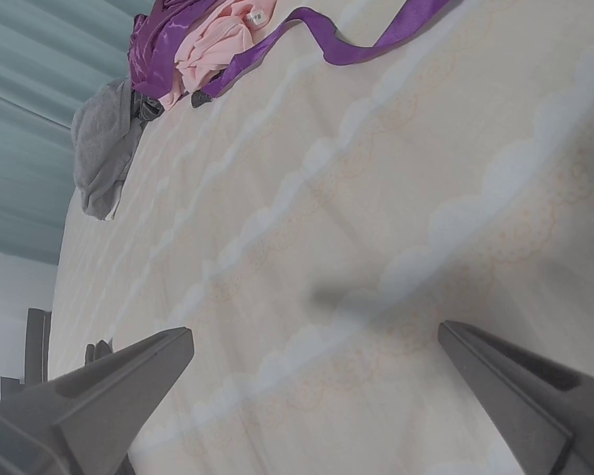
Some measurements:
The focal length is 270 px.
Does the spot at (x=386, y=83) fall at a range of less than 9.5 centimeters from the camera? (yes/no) No.
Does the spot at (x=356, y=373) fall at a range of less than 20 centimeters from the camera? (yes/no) Yes.
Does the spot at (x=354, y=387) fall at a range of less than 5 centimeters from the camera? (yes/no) No.
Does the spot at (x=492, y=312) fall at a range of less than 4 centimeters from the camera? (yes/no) No.
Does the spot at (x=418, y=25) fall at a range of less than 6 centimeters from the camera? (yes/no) No.
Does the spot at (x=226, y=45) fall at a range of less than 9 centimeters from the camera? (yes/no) No.
